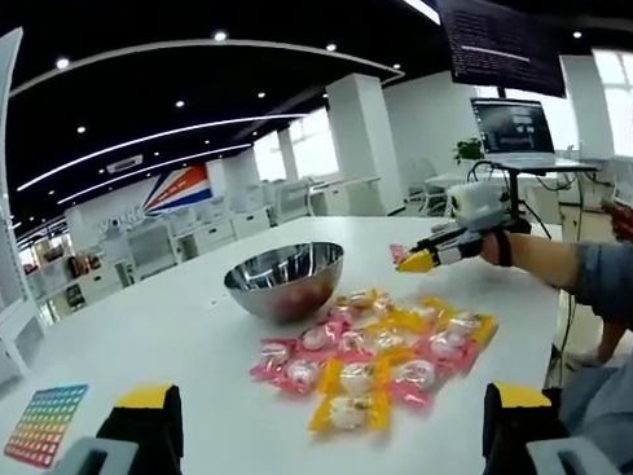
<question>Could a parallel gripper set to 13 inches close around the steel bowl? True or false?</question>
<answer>True</answer>
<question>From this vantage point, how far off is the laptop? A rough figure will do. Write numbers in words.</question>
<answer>Thirty inches</answer>
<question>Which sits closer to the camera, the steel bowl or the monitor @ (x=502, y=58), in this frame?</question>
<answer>The steel bowl</answer>
